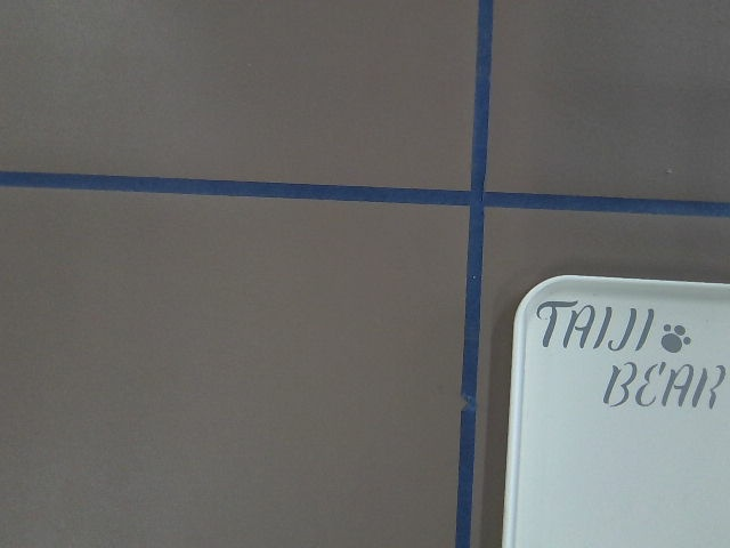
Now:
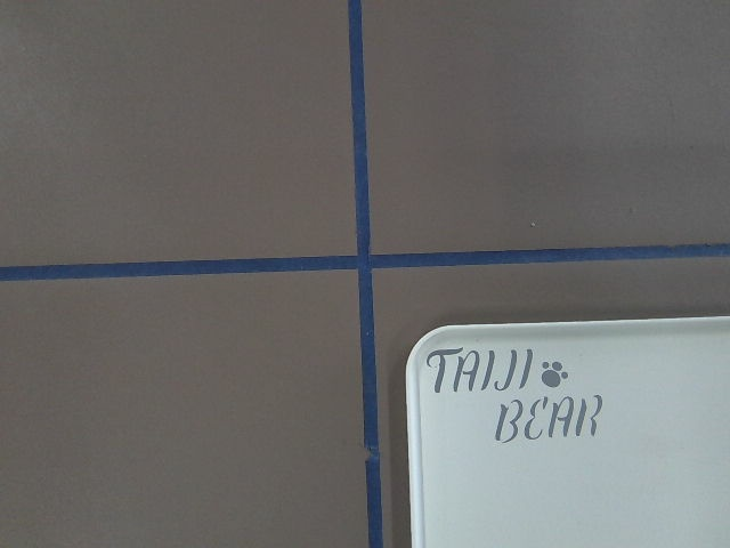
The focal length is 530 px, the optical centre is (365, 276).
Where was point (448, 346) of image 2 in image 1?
[562, 298]
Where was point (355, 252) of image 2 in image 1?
[468, 188]
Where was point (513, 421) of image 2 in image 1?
[625, 385]
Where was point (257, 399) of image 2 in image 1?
[352, 335]
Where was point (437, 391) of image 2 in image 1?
[545, 345]
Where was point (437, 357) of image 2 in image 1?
[548, 309]
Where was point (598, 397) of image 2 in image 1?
[721, 368]
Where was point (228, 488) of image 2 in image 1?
[316, 424]
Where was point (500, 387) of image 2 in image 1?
[614, 347]
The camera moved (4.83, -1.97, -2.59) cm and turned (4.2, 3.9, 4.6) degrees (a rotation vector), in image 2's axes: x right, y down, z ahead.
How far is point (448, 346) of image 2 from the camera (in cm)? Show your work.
Same point in image 1: (562, 298)
Lens distortion: small
Without the rotation = (562, 298) rotated by (-4.2, -3.9, -4.6) degrees = (525, 322)
Disparity in x = 525 - 448 = 77 px
Pixels from centre = 525 - 365 = 160 px
Depth = (focal length * move right - pixels from centre * move ahead) / disparity = (530 * 4.83 - 160 * (-2.59)) / 77 = (2559.9 - (-414.4)) / 77 = 2974.3 / 77 = 38.6 cm
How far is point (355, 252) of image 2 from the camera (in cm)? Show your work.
Same point in image 1: (468, 188)
Lens distortion: small
Without the rotation = (468, 188) rotated by (-4.2, -3.9, -4.6) degrees = (425, 222)
Disparity in x = 425 - 355 = 70 px
Pixels from centre = 425 - 365 = 60 px
Depth = (focal length * move right - pixels from centre * move ahead) / disparity = (530 * 4.83 - 60 * (-2.59)) / 70 = (2559.9 - (-155.4)) / 70 = 2715.3 / 70 = 38.8 cm
